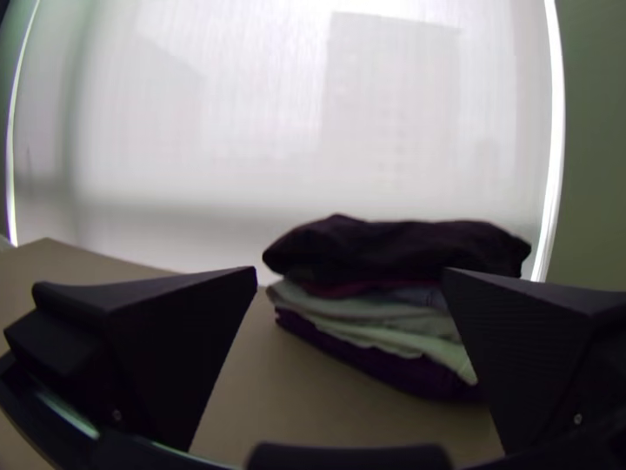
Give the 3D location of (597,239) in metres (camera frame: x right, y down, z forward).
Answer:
(0.651, 0.038, 0.456)

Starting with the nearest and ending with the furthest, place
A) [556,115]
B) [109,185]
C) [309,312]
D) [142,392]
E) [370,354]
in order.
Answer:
[142,392], [370,354], [309,312], [556,115], [109,185]

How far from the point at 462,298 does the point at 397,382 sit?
0.27 meters

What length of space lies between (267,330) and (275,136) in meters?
0.39

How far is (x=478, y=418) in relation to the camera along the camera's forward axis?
242 mm

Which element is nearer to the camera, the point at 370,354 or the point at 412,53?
the point at 370,354

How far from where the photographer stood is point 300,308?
0.41 m

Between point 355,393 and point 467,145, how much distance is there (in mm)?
545

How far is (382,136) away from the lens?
1.924ft

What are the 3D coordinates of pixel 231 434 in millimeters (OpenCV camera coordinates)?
(-85, 197, 238)

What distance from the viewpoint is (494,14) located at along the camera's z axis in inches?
18.59

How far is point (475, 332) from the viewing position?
3.09 inches

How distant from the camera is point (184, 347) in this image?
0.227 feet

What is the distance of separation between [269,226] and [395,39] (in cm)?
49.8

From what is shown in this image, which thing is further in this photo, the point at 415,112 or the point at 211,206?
the point at 211,206

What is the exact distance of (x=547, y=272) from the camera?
0.60 m

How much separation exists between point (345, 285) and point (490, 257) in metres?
0.18

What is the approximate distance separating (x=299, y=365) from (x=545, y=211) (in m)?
0.68

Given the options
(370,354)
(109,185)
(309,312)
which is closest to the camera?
(370,354)

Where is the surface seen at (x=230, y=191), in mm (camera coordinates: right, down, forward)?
(-184, -93, 642)

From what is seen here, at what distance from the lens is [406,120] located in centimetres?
57.3

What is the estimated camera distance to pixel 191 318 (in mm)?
72

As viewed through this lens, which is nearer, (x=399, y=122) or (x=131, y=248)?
(x=399, y=122)
